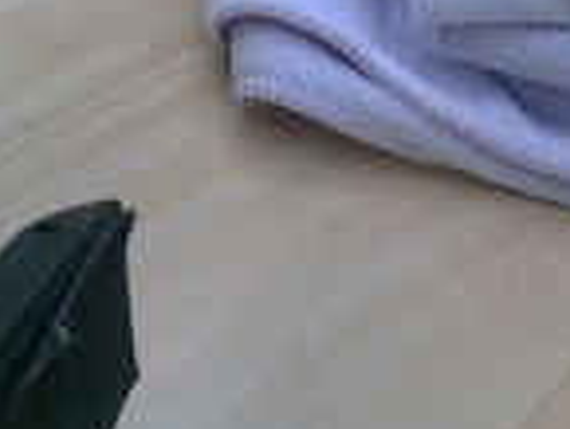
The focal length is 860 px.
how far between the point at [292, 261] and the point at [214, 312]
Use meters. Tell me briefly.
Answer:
About 0.022 m apart.
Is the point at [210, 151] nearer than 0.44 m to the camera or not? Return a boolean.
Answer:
true
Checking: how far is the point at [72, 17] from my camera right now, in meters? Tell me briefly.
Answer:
Depth: 0.220 m.
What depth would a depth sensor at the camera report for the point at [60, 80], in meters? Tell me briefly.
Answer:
Looks like 0.207 m.
